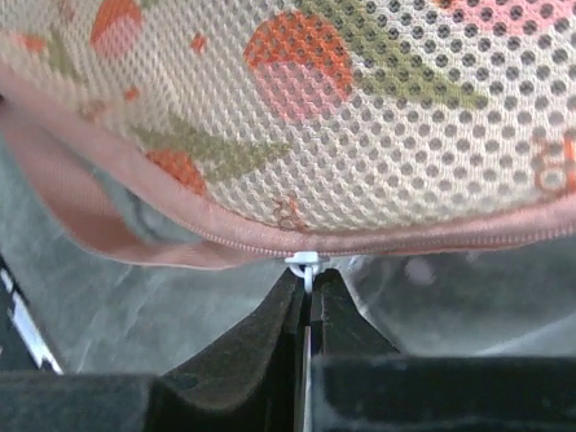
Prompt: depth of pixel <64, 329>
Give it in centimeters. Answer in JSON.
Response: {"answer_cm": 23.5}

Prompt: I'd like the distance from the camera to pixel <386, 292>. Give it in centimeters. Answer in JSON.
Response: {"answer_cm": 15.7}

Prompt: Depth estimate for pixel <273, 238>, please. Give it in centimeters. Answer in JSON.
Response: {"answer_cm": 13.1}

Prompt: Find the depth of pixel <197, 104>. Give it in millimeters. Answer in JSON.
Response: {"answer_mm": 146}

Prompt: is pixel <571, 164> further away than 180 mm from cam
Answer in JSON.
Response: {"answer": false}

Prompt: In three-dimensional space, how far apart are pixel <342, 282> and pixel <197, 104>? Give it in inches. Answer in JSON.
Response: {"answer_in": 2.3}

